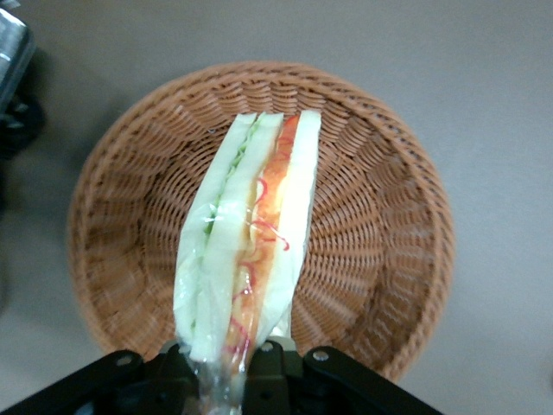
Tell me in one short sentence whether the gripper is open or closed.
The gripper is closed on the wrapped item it is holding.
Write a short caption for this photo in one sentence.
A robot gripper holds a plastic-wrapped sandwich over a round wicker basket.
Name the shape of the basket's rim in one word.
Round
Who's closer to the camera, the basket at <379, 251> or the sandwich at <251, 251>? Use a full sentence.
The nearer to the camera, of the basket at <379, 251> and the sandwich at <251, 251>, is the sandwich.
